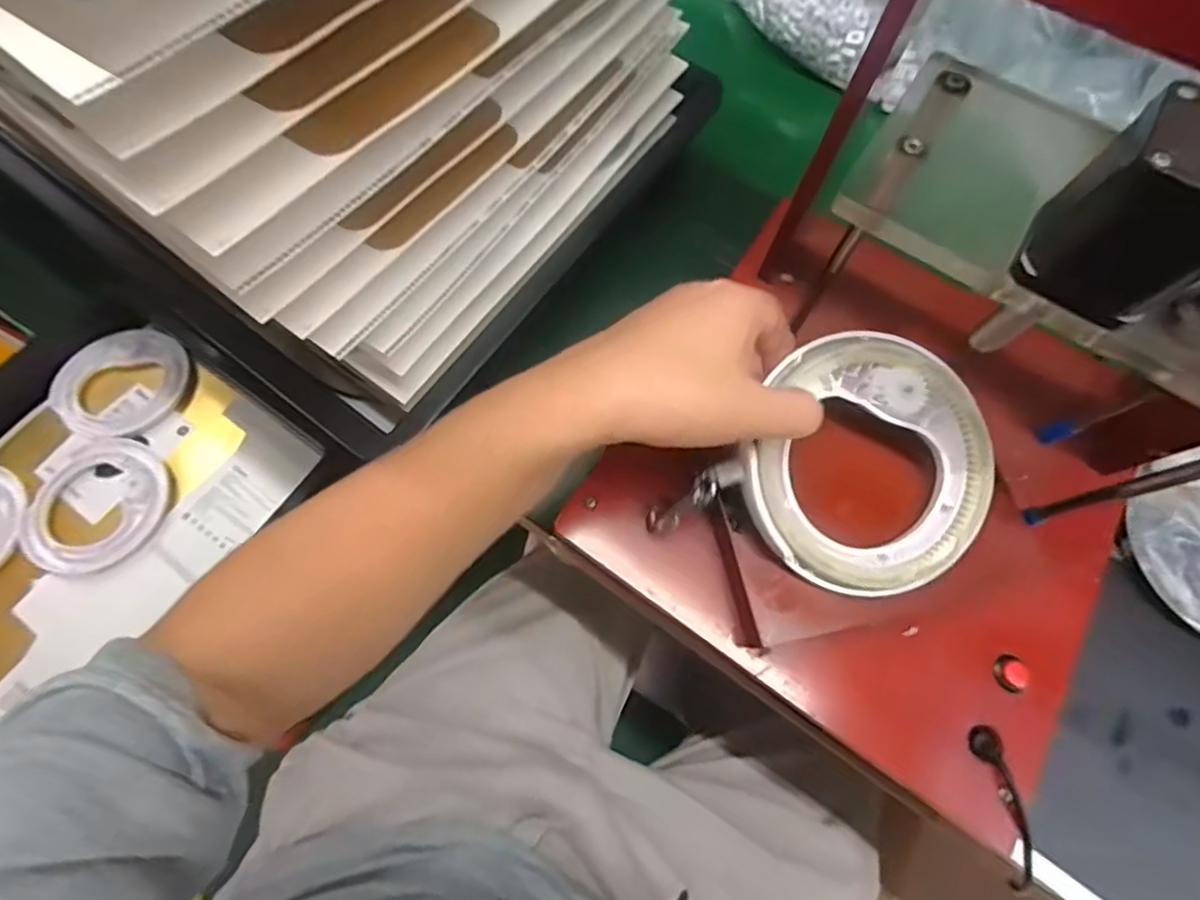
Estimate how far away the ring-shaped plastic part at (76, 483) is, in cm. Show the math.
Endpoints: (36, 567), (153, 451)
Physical size ≈ 17.0 cm
Size in the image = √((153 − 36)² + (567 − 451)²) = 165 px
Focal length ≈ 610 px
Distance = focal length × physical size / size in the image = 610 × 17.0 / 165 = 62.8 cm
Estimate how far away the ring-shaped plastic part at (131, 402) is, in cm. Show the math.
Endpoints: (50, 384), (189, 384)
Physical size ≈ 15.9 cm
Size in the image = 189 − 50 = 139 px
Distance = focal length × physical size / size in the image = 610 × 15.9 / 139 = 69.8 cm
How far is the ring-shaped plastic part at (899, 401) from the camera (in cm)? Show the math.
Endpoints: (865, 331), (865, 597)
Physical size ≈ 13.9 cm
Size in the image = 597 − 331 = 266 px
Distance = focal length × physical size / size in the image = 610 × 13.9 / 266 = 31.9 cm
